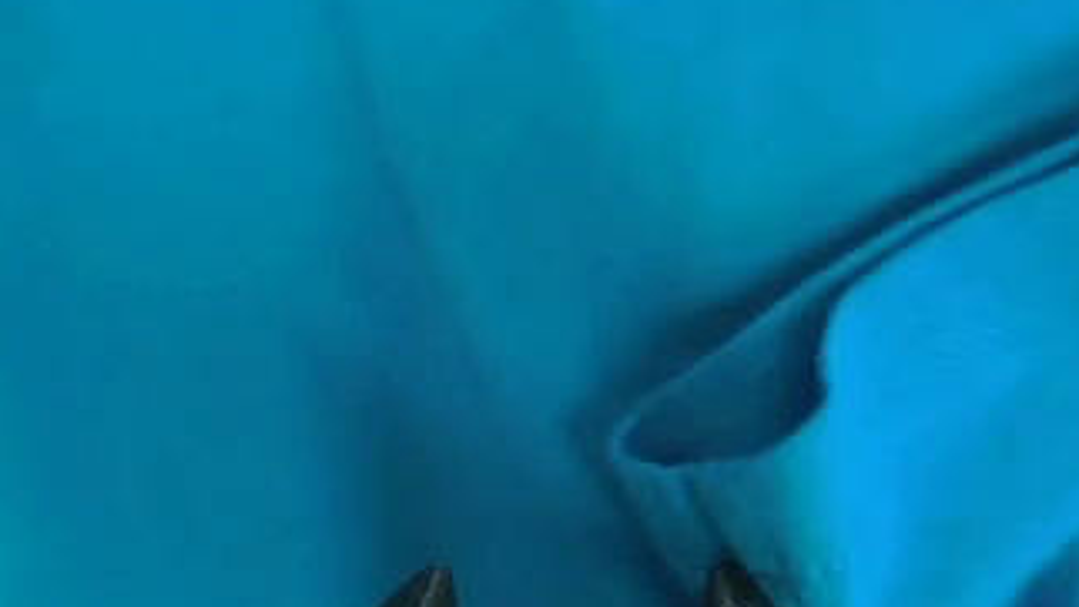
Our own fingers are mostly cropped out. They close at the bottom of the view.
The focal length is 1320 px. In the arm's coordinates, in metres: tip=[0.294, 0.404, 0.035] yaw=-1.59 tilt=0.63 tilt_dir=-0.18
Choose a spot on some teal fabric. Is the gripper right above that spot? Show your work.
Teal fabric: pixel (976, 122)
Where the gripper would land: (567, 563)
Offset right in the image ≈ 0.044 m
Offset up in the image ≈ 0.052 m
Image right, in the arm's axes = (cos(yaw), sin(yaw)) = (cos(-1.59), sin(-1.59)) = (-0.019, -1.000)
Image up, in the arm's axes = (-sin(yaw), cos(yaw)) = (1.000, -0.019)
Move = offset right × image right + offset up × image up = 0.044 × (-0.019, -1.000) + 0.052 × (1.000, -0.019) = (0.051, -0.045) m
New position = tip + move = (0.294, 0.404) + (0.051, -0.045) = (0.345, 0.359) m
Distance to move = √(0.051² + (-0.045)²) = 0.068 m
Lined up (within 0.02 m)? 0.068 ≥ 0.02, so no
